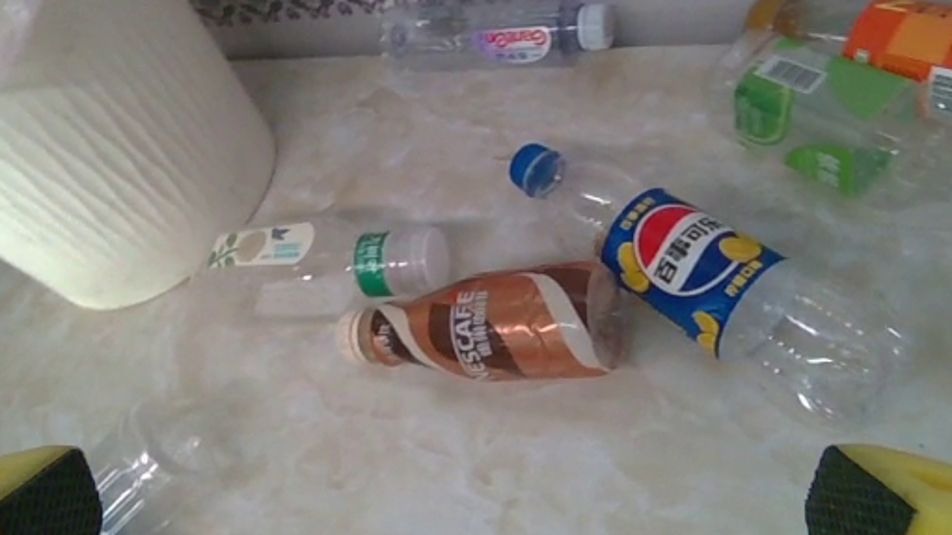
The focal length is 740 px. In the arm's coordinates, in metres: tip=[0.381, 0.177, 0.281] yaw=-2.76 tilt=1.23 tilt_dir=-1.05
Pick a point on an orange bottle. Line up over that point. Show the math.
Orange bottle: at (917, 40)
Where the gripper would land: below the picture
Offset right in the picture ≈ 0.183 m
Offset up in the picture ≈ 0.283 m
Picture right, in the arm's axes = (cos(yaw), sin(yaw)) = (cos(-2.76), sin(-2.76)) = (-0.928, -0.372)
Picture up, in the arm's axes = (-sin(yaw), cos(yaw)) = (0.372, -0.928)
Move = offset right × picture right + offset up × picture up = 0.183 × (-0.928, -0.372) + 0.283 × (0.372, -0.928) = (-0.065, -0.331) m
New position = tip + move = (0.381, 0.177) + (-0.065, -0.331) = (0.316, -0.154) m
Length of the move = √((-0.065)² + (-0.331)²) = 0.337 m
Lined up already (within 0.02 m)? 0.337 ≥ 0.02, so no
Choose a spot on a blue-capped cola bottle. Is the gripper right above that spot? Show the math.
Blue-capped cola bottle: at (695, 274)
Where the gripper would land: below the picture
Offset right in the picture ≈ 0.042 m
Offset up in the picture ≈ 0.171 m
Picture right, in the arm's axes = (cos(yaw), sin(yaw)) = (cos(-2.76), sin(-2.76)) = (-0.928, -0.372)
Picture up, in the arm's axes = (-sin(yaw), cos(yaw)) = (0.372, -0.928)
Move = offset right × picture right + offset up × picture up = 0.042 × (-0.928, -0.372) + 0.171 × (0.372, -0.928) = (0.025, -0.174) m
New position = tip + move = (0.381, 0.177) + (0.025, -0.174) = (0.406, 0.003) m
Length of the move = √(0.025² + (-0.174)²) = 0.176 m
Lined up (within 0.02 m)? 0.176 ≥ 0.02, so no
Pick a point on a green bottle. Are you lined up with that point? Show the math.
Green bottle: at (813, 114)
Where the gripper would land: below the picture
Offset right in the picture ≈ 0.121 m
Offset up in the picture ≈ 0.254 m
Picture right, in the arm's axes = (cos(yaw), sin(yaw)) = (cos(-2.76), sin(-2.76)) = (-0.928, -0.372)
Picture up, in the arm's axes = (-sin(yaw), cos(yaw)) = (0.372, -0.928)
Move = offset right × picture right + offset up × picture up = 0.121 × (-0.928, -0.372) + 0.254 × (0.372, -0.928) = (-0.018, -0.281) m
New position = tip + move = (0.381, 0.177) + (-0.018, -0.281) = (0.363, -0.104) m
Length of the move = √((-0.018)² + (-0.281)²) = 0.282 m
Lined up (within 0.02 m)? 0.282 ≥ 0.02, so no
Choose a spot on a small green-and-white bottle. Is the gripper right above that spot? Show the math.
Small green-and-white bottle: at (332, 256)
Where the gripper would land: below the picture
Offset right in the picture ≈ -0.158 m
Offset up in the picture ≈ 0.245 m
Picture right, in the arm's axes = (cos(yaw), sin(yaw)) = (cos(-2.76), sin(-2.76)) = (-0.928, -0.372)
Picture up, in the arm's axes = (-sin(yaw), cos(yaw)) = (0.372, -0.928)
Move = offset right × picture right + offset up × picture up = -0.158 × (-0.928, -0.372) + 0.245 × (0.372, -0.928) = (0.238, -0.169) m
New position = tip + move = (0.381, 0.177) + (0.238, -0.169) = (0.619, 0.008) m
Length of the move = √(0.238² + (-0.169)²) = 0.292 m
Lined up (within 0.02 m)? 0.292 ≥ 0.02, so no
